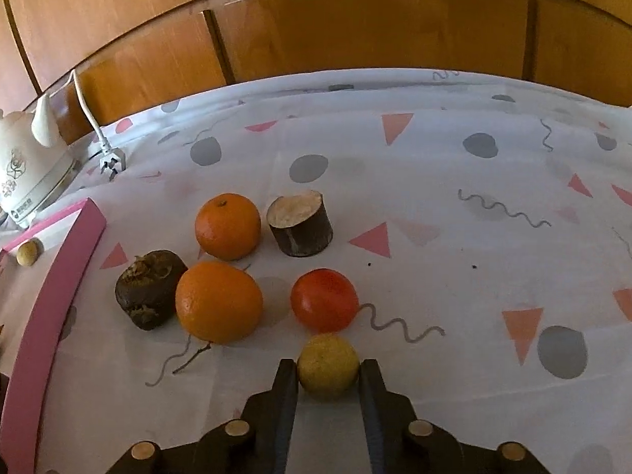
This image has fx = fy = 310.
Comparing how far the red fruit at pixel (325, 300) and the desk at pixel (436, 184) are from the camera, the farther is the desk.
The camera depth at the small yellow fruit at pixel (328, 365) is 4 in.
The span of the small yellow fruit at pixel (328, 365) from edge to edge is 1 in.
